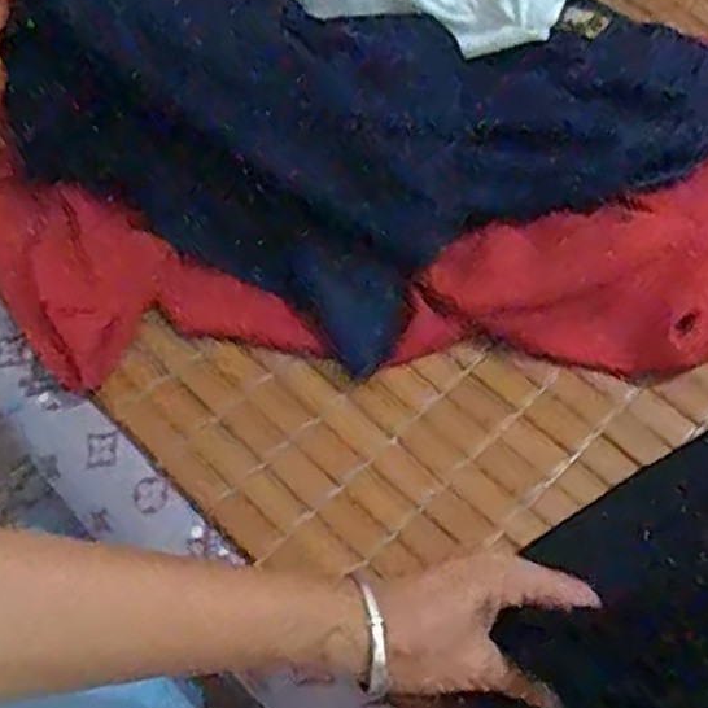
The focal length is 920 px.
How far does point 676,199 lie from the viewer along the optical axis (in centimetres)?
59.3

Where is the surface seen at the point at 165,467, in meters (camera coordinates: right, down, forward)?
(-0.109, 0.066, 0.531)

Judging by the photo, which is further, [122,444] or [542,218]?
[542,218]

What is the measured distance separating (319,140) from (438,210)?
0.087 meters

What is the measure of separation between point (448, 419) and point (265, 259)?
0.151 metres

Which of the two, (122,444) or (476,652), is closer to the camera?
(476,652)

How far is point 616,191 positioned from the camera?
23.46 inches

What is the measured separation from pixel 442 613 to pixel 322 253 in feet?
0.873

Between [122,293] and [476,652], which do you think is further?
[122,293]

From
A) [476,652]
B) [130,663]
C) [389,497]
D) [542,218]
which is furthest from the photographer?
[542,218]

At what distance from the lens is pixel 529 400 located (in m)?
0.556

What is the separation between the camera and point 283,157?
1.940ft

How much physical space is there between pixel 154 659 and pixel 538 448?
27.0cm

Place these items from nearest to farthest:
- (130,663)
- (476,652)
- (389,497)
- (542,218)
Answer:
(130,663) → (476,652) → (389,497) → (542,218)

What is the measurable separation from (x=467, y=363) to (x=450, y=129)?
15.3 cm

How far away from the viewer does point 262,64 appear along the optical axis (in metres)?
0.591

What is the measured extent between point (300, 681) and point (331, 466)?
125 millimetres

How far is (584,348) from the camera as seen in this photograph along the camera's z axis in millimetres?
566

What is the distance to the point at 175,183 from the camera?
578 mm

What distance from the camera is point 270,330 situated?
57.3 cm

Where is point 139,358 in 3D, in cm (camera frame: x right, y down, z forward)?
(-12.9, 0.3, 55.4)

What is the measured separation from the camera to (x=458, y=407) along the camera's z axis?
0.555 m

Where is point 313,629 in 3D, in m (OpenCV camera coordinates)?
(-0.017, 0.114, 0.376)
